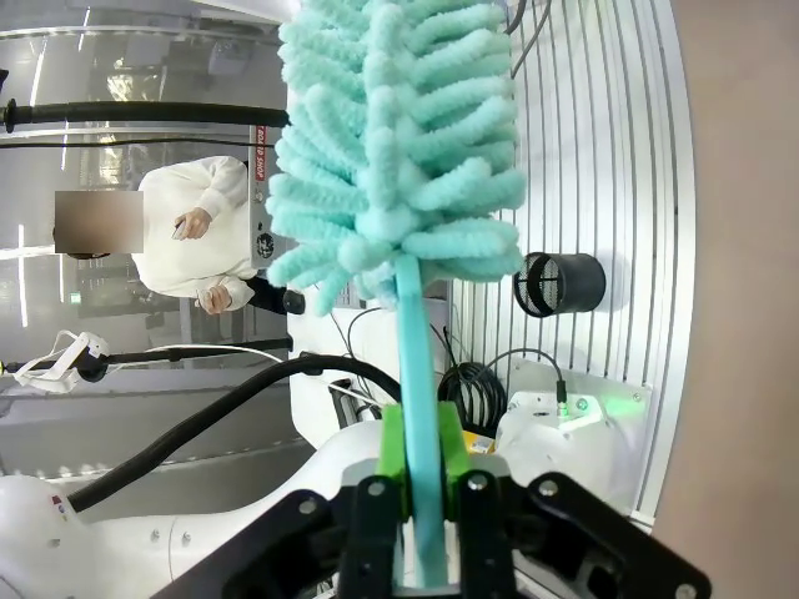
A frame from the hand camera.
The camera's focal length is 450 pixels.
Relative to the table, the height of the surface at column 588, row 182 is zero millimetres.
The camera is five hundred forty-two millimetres above the table.
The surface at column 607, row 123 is zero millimetres above the table.
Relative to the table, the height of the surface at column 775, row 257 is one hundred forty-nine millimetres.
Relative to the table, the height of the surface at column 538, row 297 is seventy-four millimetres.
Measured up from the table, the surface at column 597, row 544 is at four hundred fifty-eight millimetres.
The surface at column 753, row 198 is one hundred forty-nine millimetres above the table.
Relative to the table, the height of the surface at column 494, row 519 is four hundred seventy-two millimetres.
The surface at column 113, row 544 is five hundred eighty-seven millimetres above the table.
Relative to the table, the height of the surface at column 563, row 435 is one hundred five millimetres.
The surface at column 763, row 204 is one hundred forty-nine millimetres above the table.
